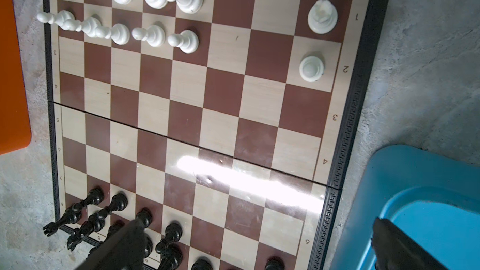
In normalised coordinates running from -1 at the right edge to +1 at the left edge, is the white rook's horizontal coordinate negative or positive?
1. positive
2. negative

2

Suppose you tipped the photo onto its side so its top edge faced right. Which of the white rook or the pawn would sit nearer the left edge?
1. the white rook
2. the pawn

2

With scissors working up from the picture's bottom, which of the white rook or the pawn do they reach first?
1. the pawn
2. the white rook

1

